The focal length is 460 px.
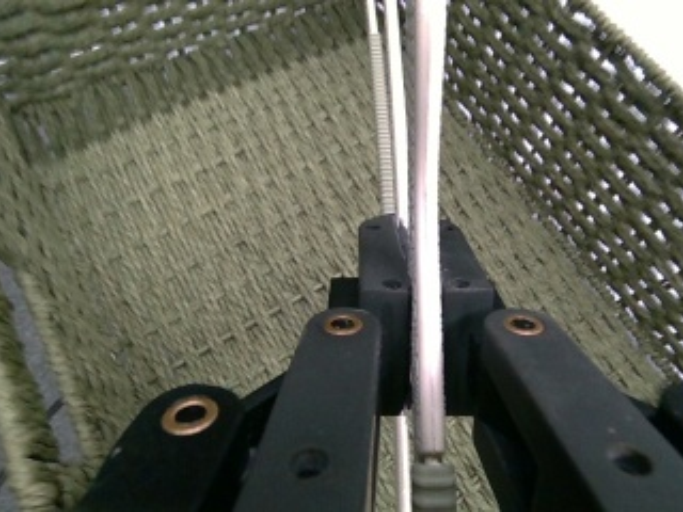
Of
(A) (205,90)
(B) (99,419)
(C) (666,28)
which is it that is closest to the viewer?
(B) (99,419)

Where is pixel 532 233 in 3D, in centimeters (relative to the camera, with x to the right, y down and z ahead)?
(11.8, -1.4, 27.6)

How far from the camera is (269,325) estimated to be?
247 millimetres

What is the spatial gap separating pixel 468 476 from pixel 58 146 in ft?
0.964

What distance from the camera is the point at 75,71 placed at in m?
0.286

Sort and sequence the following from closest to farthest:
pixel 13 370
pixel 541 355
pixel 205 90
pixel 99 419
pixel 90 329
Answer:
pixel 541 355
pixel 13 370
pixel 99 419
pixel 90 329
pixel 205 90

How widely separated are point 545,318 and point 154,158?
261 mm

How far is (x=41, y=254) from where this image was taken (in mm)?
208

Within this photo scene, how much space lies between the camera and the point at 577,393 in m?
0.060

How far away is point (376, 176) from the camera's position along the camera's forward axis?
28.6cm

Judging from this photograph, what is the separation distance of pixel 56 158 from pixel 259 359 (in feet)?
0.557

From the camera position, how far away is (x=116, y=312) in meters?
0.246

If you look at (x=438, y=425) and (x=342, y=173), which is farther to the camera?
(x=342, y=173)

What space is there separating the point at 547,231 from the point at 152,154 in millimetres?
244

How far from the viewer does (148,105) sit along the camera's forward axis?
11.70 inches

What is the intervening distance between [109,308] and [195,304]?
43mm

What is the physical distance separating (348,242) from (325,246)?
0.045 ft

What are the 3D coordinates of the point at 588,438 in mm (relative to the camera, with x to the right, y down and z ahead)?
(29, 22, 53)

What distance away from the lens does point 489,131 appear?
29.0 centimetres

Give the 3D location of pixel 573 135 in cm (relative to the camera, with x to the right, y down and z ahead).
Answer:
(12.1, -6.3, 23.3)

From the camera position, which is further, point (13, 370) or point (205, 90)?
point (205, 90)

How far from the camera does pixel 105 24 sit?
272 mm

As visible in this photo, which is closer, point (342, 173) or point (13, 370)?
point (13, 370)
